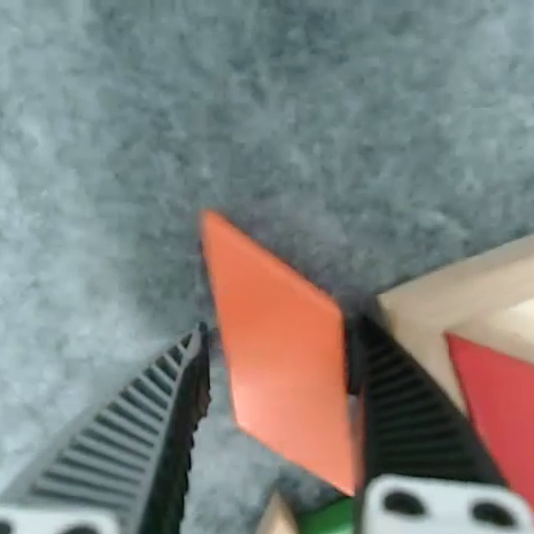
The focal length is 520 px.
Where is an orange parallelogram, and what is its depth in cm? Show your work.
Position in the image: (281, 326)
Opposite edges: (227, 362), (343, 340)
Size in pixels = √((343 − 227)² + (362 − 340)²) = 118 px
Actual size ≈ 2.6 cm
Depth = focal length × actual size ÷ size in pixels = 520 × 2.6 ÷ 118 = 11.5 cm
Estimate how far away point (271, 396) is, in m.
0.119
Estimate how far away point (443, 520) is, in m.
0.070
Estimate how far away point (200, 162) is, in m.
0.104
